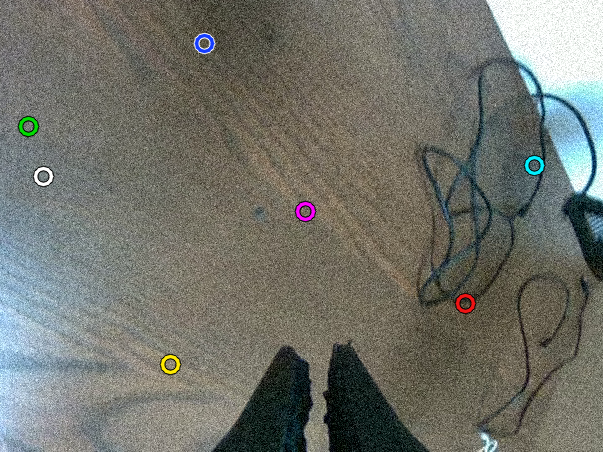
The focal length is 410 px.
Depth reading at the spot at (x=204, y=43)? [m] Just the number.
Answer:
0.302
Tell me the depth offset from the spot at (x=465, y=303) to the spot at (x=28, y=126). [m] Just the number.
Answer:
-0.311
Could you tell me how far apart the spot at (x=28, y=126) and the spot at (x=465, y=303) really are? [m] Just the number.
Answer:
0.530
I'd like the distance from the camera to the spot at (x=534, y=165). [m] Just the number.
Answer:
0.615
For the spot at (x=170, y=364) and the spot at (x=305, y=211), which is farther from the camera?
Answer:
spot at (x=305, y=211)
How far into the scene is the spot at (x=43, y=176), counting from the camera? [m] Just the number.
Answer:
0.258
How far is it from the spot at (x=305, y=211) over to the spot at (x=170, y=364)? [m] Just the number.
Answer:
0.173
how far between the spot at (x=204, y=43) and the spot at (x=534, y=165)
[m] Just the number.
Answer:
0.535
